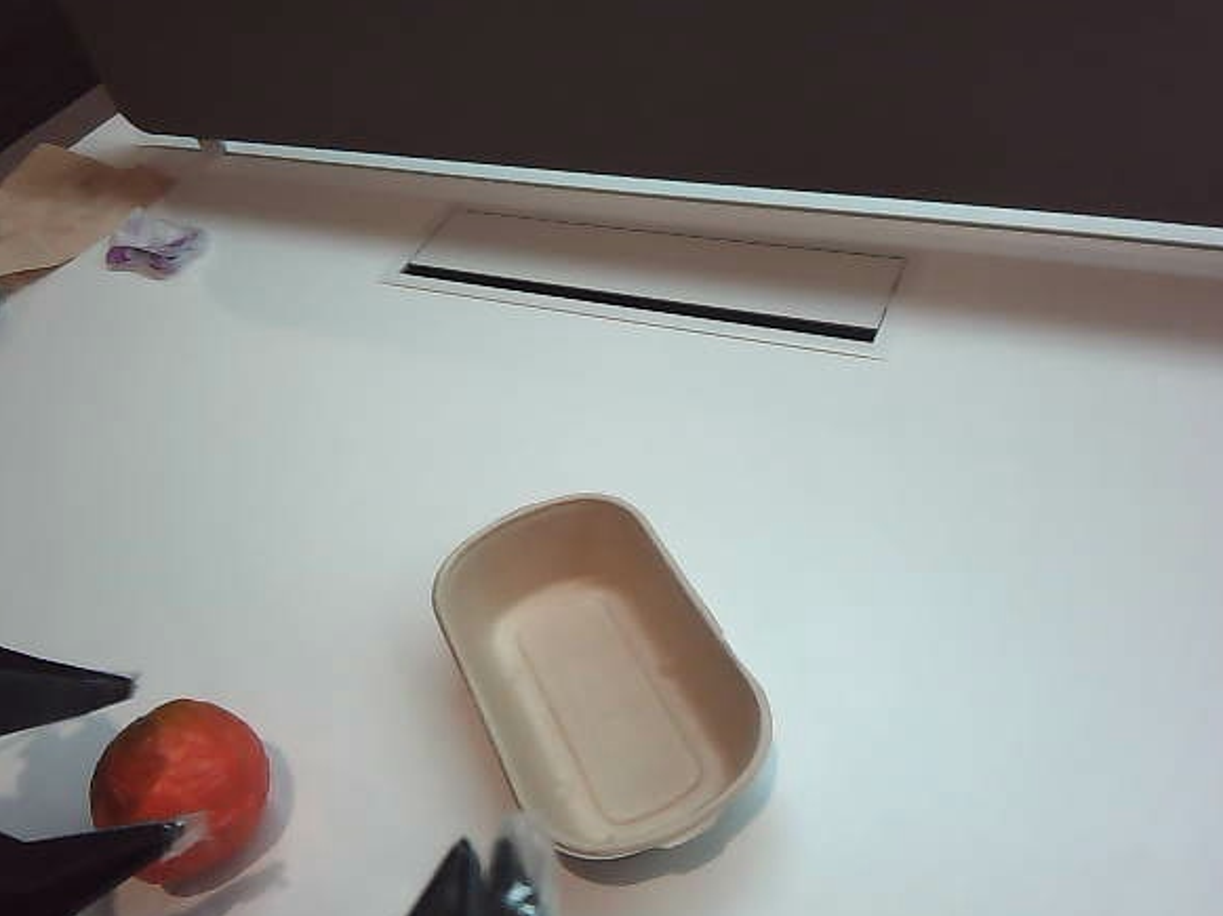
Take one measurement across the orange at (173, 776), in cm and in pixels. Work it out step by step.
Actual span ≈ 7.2 cm
Edge pixels: (130, 724), (236, 852)
Span in the image = √((236 - 130)² + (852 - 724)²) = 166 px
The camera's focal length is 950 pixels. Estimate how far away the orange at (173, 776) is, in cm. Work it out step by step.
Depth = focal length × actual span / span in the image = 950 × 7.2 / 166 = 41.2 cm
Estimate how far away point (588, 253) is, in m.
0.74
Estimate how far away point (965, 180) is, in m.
0.64
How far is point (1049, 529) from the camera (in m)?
0.50
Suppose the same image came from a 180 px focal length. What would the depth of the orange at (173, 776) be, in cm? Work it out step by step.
Depth = focal length × actual span / span in the image = 180 × 7.2 / 166 = 7.8 cm
